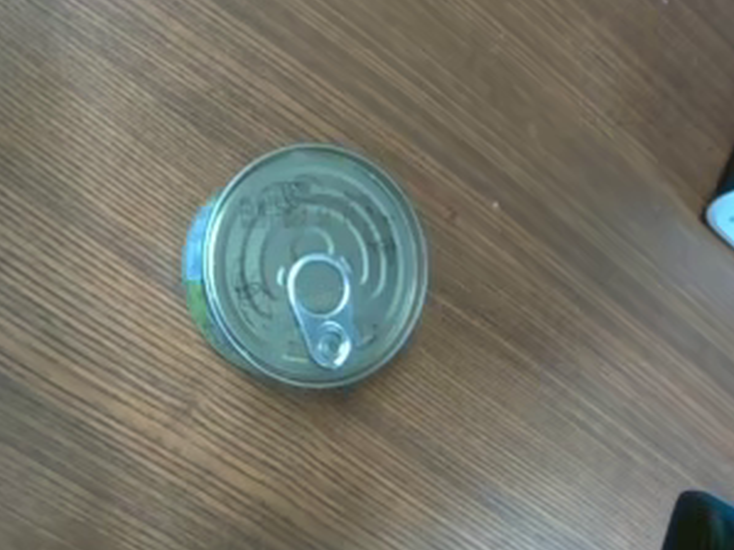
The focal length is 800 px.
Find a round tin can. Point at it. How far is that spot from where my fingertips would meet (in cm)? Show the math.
Where the fingertips would meet: pixel (258, 539), depth: about 9.5 cm
Round tin can: pixel (305, 254), depth: about 24.9 cm
Ahead = object depth - fingertip depth = 24.9 - 9.5 = 15.4 cm
Right of the fingertips: about 1.3 cm
Down from the fingertips: about -3.5 cm
Straight-line distance = sqrt(ahead^2 + right^2 + down^2) = sqrt(15.4^2 + 1.3^2 + (-3.5)^2) = 15.8 cm
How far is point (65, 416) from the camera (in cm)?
25.1
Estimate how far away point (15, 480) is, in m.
0.244
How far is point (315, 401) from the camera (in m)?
0.280
